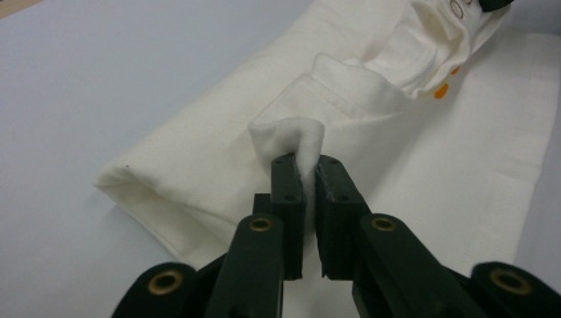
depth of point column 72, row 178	165 mm
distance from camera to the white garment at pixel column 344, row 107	145 mm
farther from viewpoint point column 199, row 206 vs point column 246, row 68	point column 246, row 68
